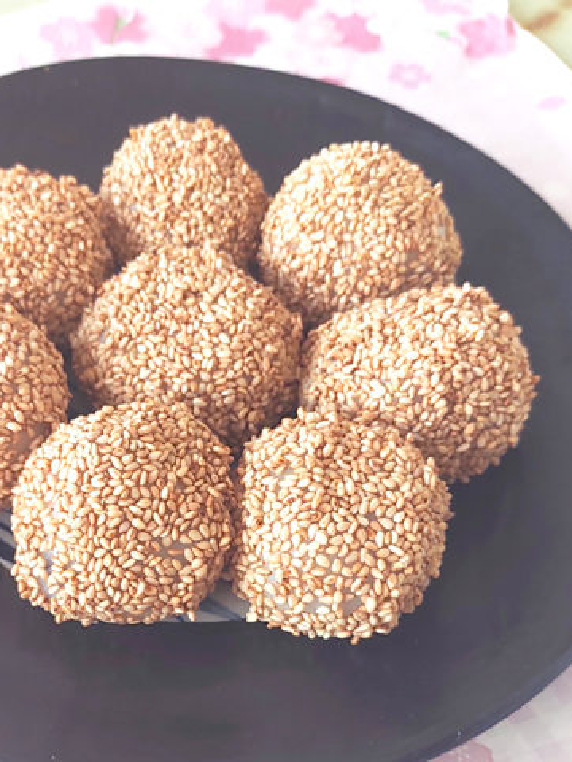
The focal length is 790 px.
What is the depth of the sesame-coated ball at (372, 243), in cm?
23.6
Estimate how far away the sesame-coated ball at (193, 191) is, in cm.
24.6
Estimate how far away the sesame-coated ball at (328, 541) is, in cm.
17.7
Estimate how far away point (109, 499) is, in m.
0.153
